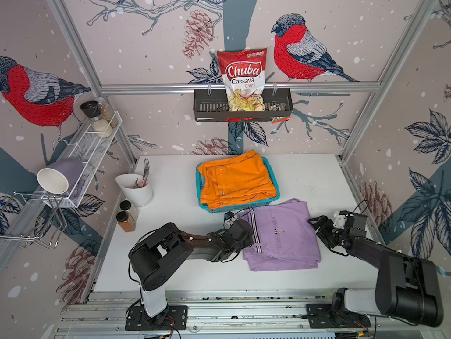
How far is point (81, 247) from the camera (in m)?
0.862
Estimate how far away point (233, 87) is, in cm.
84.4
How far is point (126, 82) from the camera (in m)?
0.936
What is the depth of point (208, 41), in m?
0.846
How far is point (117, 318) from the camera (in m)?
0.759
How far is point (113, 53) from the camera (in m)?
0.877
